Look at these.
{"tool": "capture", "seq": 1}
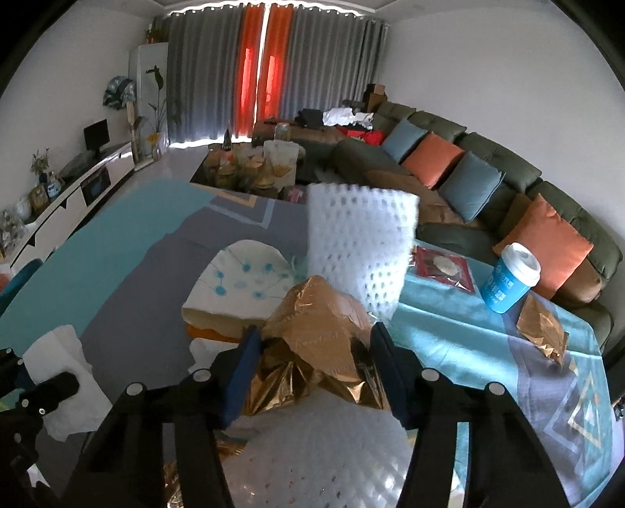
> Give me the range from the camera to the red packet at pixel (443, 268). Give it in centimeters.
Around 27 cm.
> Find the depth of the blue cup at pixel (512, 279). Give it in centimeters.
Around 20 cm.
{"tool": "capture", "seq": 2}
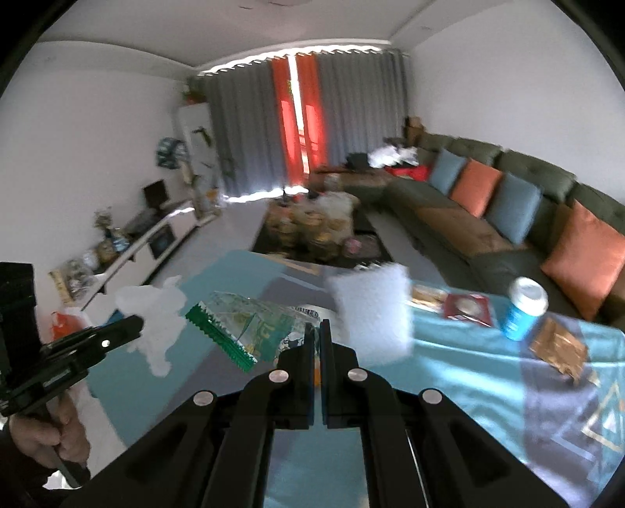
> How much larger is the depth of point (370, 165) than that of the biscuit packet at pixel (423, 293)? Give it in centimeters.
Around 244 cm.
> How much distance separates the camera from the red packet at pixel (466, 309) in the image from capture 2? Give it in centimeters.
Around 31 cm.
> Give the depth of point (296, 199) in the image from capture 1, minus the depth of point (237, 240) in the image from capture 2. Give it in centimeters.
-153 cm.
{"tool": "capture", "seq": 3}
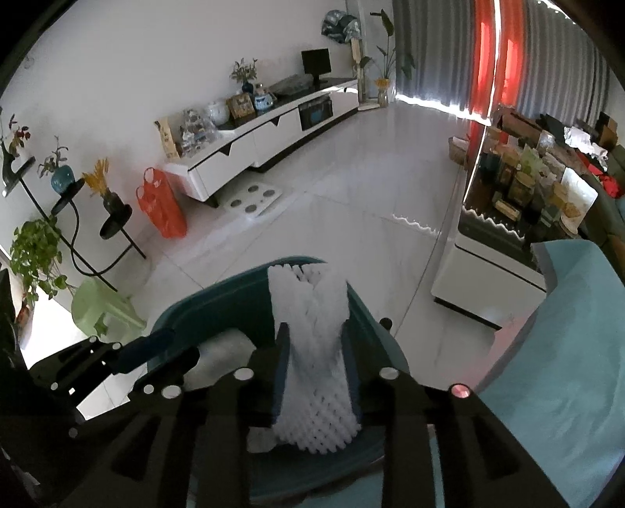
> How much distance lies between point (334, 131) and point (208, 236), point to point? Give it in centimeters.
Around 156 cm.
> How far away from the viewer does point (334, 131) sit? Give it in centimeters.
Around 201 cm.
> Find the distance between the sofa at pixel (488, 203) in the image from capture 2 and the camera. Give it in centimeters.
Around 134 cm.
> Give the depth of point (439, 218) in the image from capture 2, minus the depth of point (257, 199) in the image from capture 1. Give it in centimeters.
105 cm.
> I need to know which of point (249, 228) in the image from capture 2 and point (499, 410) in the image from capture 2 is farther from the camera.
Point (249, 228) in the image from capture 2.
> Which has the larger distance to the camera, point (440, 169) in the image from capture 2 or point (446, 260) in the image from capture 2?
Point (440, 169) in the image from capture 2.
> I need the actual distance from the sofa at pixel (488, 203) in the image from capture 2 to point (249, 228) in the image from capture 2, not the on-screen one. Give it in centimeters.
Around 243 cm.
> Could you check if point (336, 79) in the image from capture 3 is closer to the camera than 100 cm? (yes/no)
No.
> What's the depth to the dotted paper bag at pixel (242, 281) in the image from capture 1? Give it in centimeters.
Around 18 cm.
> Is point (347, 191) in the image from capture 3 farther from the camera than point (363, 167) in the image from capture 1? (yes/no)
No.
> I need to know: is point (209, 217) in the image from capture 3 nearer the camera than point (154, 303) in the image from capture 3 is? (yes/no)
No.
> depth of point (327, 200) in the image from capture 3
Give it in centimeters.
Around 138 cm.
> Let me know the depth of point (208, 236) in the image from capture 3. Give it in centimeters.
Around 130 cm.
